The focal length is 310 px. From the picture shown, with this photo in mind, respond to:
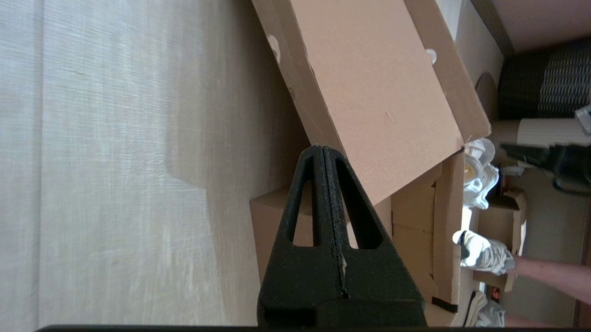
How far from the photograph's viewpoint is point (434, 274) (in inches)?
20.08

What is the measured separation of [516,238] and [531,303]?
0.413 metres

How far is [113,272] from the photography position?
0.244 m

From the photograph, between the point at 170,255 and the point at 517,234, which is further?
the point at 517,234

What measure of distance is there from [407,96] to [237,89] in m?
0.197

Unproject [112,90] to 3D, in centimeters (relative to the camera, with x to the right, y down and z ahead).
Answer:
(-14.2, -5.8, 23.4)

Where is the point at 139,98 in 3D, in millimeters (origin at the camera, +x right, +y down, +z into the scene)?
(-128, -56, 249)

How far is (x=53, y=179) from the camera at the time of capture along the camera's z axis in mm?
211

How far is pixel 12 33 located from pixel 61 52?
0.080 ft

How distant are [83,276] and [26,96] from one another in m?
0.134

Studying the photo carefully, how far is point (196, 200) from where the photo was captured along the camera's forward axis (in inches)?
11.56

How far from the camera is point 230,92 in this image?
30.6cm

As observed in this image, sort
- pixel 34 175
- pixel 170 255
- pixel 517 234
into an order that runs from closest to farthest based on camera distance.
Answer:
1. pixel 34 175
2. pixel 170 255
3. pixel 517 234

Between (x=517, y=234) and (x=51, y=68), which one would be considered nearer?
(x=51, y=68)

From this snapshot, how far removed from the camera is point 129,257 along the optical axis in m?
0.252

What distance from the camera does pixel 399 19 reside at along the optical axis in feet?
1.351

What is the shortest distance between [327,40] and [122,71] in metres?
0.169

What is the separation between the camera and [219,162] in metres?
0.307

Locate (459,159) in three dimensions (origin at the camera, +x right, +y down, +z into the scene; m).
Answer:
(0.237, -0.010, 0.437)

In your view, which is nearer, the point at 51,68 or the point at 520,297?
the point at 51,68

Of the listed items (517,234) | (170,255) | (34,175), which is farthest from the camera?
(517,234)

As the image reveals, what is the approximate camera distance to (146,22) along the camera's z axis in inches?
9.78

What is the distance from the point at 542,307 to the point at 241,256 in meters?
1.268
